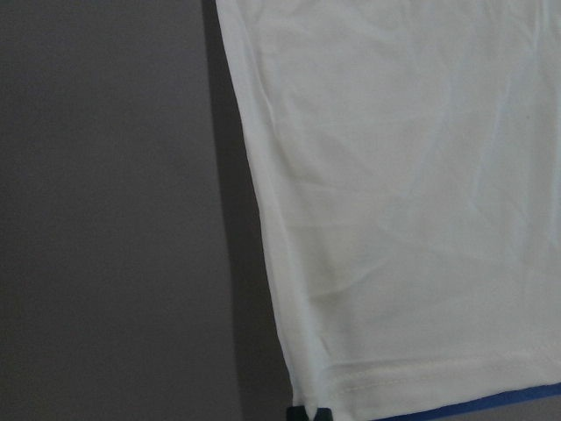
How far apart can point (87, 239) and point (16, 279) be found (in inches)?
1.27

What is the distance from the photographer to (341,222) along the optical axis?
194 mm

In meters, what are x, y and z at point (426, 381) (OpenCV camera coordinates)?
(0.069, 0.080, 0.194)

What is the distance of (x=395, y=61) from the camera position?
8.03 inches

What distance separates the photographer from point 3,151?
0.172 meters

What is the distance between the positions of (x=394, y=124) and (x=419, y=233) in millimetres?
55

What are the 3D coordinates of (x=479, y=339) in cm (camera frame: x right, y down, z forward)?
(9.8, 6.3, 20.1)

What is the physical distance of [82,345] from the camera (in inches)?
6.77

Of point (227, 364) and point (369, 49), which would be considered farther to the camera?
point (369, 49)

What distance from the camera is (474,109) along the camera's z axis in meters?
0.207

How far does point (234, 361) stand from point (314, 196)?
0.083m

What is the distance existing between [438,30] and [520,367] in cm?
17.5

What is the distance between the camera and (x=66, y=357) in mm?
171

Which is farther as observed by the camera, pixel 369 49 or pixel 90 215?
pixel 369 49

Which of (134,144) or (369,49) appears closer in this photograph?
(134,144)

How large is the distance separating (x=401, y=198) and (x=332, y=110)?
0.178 feet

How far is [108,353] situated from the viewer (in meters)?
0.174

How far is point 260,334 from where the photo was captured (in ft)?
0.604

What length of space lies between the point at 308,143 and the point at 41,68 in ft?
0.401

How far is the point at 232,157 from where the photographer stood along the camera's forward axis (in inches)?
7.41

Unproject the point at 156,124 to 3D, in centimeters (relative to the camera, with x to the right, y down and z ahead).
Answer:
(-5.6, -4.0, 18.3)
